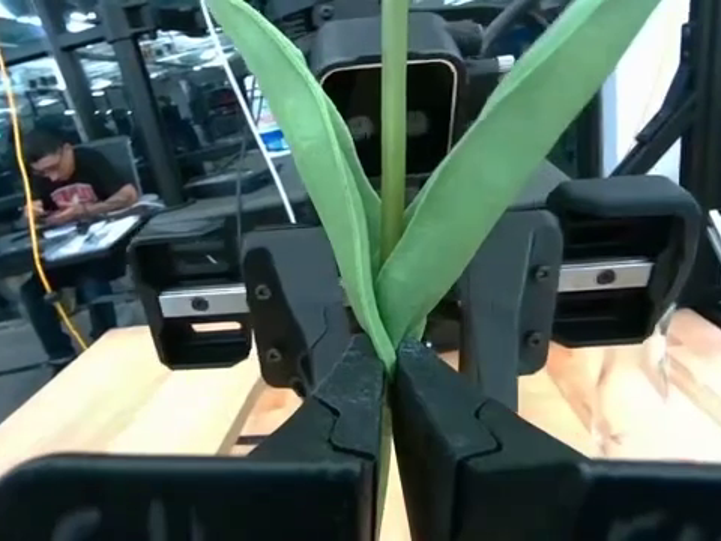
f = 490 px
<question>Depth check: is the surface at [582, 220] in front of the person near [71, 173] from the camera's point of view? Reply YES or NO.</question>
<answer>YES</answer>
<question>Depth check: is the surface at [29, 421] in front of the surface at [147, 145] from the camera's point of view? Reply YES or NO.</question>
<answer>YES</answer>
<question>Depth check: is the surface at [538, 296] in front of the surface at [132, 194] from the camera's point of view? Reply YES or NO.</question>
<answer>YES</answer>
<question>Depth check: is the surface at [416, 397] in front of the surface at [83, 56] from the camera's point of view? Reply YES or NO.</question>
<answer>YES</answer>
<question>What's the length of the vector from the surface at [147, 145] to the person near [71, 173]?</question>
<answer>1.736 metres</answer>
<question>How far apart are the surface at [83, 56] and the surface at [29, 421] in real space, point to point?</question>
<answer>3.408 metres</answer>
